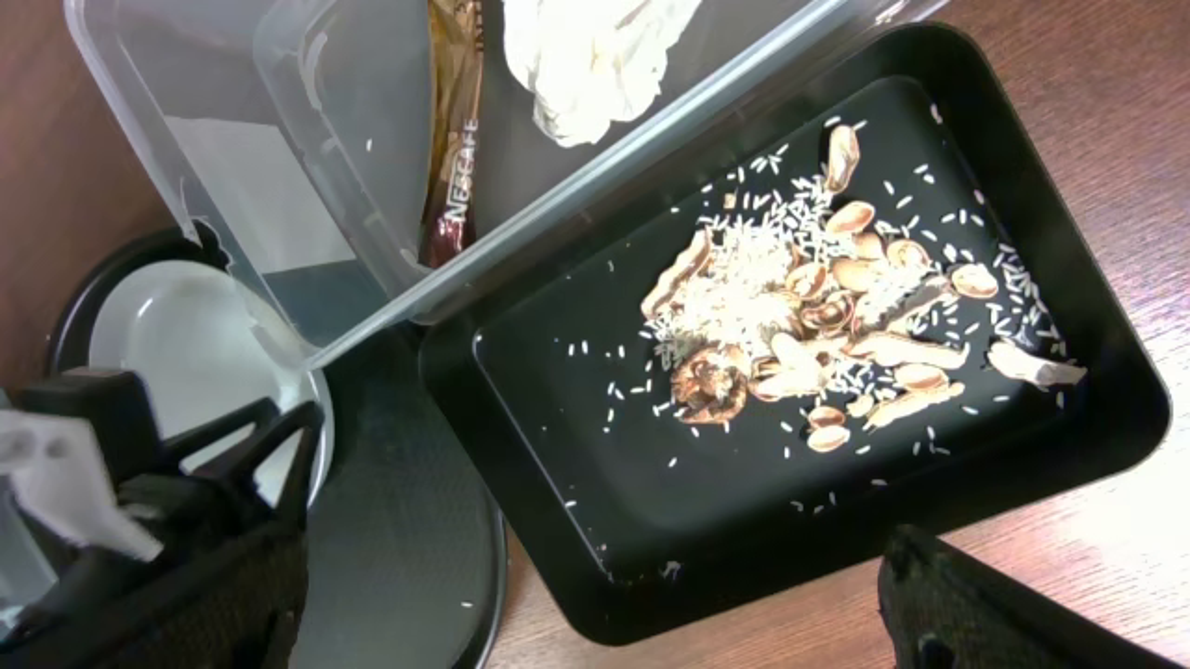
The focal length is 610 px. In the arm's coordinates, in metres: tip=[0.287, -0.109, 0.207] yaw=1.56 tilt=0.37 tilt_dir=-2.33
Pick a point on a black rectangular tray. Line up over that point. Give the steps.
Black rectangular tray: pixel (662, 541)
Spot straight below the gripper: (711, 331)
Offset right in the image ≈ -0.021 m
Offset up in the image ≈ -0.119 m
Image right, in the arm's axes = (cos(yaw), sin(yaw)) = (cos(1.56), sin(1.56)) = (0.011, 1.000)
Image up, in the arm's axes = (-sin(yaw), cos(yaw)) = (-1.000, 0.011)
Move = offset right * image right + offset up * image up = -0.021 * (0.011, 1.000) + (-0.119) * (-1.000, 0.011) = (0.119, -0.022) m
Goal = tip + move = (0.287, -0.109) + (0.119, -0.022) = (0.406, -0.131) m
Length of the move = sqrt(0.119^2 + (-0.022)^2) = 0.121 m
Already lined up (within 0.02 m)? 0.121 >= 0.02, so no
